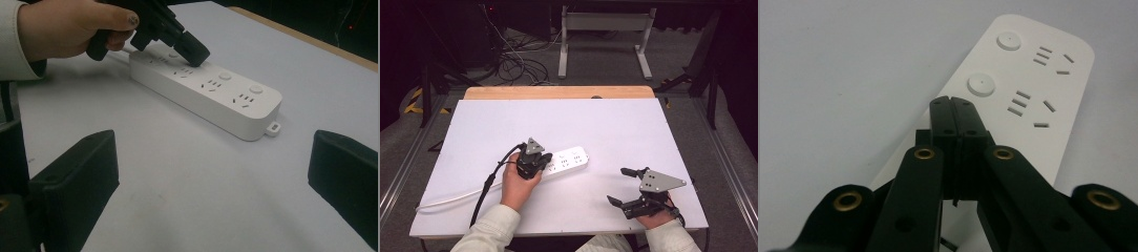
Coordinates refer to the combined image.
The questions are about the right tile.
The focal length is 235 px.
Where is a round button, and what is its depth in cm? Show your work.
Pixel: (981, 85)
Endpoints: (966, 85), (994, 85)
Apparent size = 994 - 966 = 28 px
Actual size ≈ 1.5 cm
Distance from the camera = focal length * actual size / apparent size = 235 * 1.5 / 28 = 12.6 cm
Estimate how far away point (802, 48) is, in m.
0.182
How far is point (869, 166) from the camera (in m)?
0.134
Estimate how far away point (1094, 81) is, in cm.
17.5
